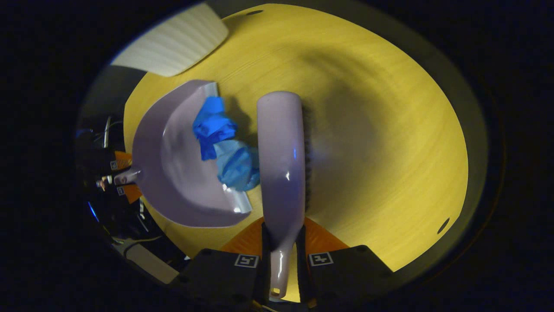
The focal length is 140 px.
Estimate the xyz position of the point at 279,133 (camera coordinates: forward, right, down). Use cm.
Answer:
(9.9, 0.1, -2.1)

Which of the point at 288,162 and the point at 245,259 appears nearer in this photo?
the point at 245,259

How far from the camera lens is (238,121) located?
0.147 meters

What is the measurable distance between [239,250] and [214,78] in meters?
0.217

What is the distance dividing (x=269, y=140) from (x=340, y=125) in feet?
0.260

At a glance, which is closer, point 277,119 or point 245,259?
point 245,259

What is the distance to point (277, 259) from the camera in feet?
0.343

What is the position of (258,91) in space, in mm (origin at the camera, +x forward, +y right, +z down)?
(137, -21, -85)

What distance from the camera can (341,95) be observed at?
0.122 metres

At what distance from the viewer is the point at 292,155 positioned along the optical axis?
0.100 m

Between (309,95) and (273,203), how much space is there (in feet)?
0.400

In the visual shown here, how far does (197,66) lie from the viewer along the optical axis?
146 millimetres

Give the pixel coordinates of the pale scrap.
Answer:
(236, 167)

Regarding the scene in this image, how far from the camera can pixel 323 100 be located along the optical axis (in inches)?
5.00

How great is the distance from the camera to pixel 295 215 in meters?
0.103

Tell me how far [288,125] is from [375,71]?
149 mm

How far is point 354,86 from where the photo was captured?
4.59 inches
